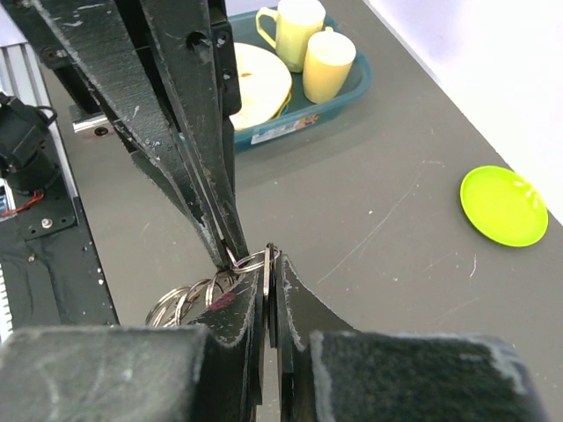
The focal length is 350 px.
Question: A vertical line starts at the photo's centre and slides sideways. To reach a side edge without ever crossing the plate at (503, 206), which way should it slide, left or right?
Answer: left

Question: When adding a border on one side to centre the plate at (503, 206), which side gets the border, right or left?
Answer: right

